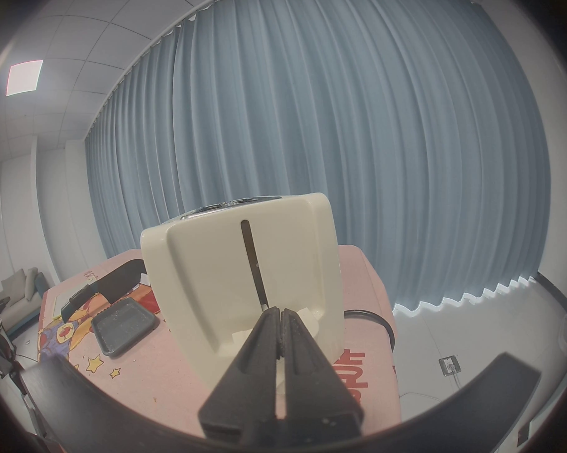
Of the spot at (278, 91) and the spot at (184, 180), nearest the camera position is the spot at (278, 91).
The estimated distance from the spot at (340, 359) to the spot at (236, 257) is 0.149 m.
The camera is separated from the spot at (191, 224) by 0.077 m.
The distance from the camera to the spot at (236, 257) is 0.087 m.
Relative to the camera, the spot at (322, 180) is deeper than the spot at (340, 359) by 0.721 m.
